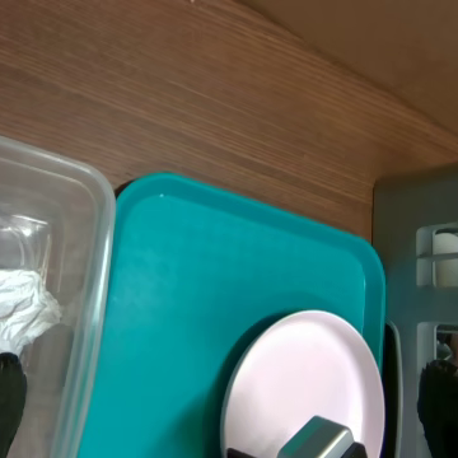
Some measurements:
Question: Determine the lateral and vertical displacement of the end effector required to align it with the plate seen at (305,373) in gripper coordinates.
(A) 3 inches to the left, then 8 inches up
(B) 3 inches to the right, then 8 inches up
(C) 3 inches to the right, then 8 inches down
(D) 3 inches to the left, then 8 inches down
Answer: C

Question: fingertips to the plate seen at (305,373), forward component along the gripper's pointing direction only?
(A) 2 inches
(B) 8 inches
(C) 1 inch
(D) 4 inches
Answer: B

